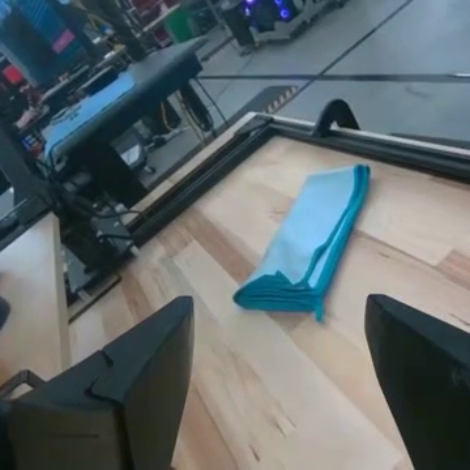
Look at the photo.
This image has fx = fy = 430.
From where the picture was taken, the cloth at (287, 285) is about 40.8 cm away.
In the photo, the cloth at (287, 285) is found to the right of the gripper.
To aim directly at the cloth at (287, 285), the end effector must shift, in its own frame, down.
